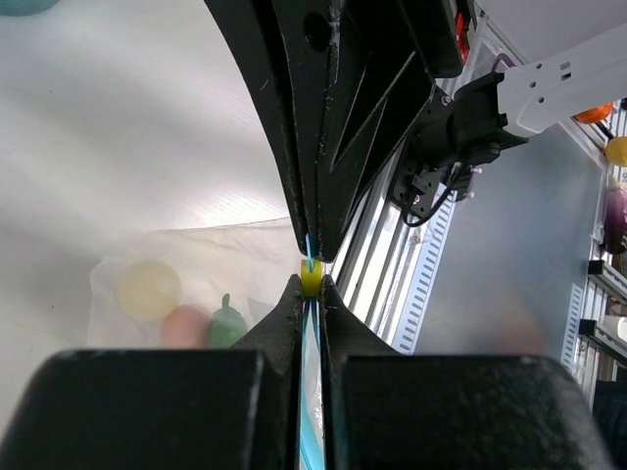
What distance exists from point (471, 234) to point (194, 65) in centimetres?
43.8

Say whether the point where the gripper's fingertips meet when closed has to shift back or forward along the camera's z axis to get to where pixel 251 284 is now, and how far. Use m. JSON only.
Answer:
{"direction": "forward", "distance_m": 0.251}

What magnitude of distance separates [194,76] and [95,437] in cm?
41.9

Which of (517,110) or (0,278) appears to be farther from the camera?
(517,110)

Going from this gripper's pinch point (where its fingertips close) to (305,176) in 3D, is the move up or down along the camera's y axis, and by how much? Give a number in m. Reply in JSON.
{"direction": "up", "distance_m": 0.038}

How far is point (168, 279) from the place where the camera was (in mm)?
362

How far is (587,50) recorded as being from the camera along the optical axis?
0.333m

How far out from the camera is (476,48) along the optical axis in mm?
626

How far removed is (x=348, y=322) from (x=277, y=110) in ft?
0.227

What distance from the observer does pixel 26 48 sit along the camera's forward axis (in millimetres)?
322

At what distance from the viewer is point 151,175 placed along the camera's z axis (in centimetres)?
36.2

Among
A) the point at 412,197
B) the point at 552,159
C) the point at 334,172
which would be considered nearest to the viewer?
the point at 334,172

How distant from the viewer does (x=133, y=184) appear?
1.161ft

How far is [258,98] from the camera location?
12.4 cm

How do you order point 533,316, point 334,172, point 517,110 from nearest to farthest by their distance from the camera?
point 334,172
point 517,110
point 533,316

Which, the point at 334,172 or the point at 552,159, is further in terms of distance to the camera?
the point at 552,159

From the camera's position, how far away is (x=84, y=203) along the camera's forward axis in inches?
13.11

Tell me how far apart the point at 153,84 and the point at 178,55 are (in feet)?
0.143

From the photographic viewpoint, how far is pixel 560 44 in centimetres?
65.1

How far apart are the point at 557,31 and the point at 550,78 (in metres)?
0.386

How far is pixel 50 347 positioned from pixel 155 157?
7.38 inches

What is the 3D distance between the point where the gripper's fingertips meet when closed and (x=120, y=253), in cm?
26.2

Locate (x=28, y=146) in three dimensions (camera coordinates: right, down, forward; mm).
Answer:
(-241, -77, 317)

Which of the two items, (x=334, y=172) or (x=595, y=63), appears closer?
(x=334, y=172)

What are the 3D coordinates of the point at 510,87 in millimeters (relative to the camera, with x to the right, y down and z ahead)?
(199, -154, 388)

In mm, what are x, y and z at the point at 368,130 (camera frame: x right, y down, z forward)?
(19, -40, 142)

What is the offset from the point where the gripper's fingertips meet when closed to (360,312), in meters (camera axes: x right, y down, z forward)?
(0.054, 0.073, 0.313)
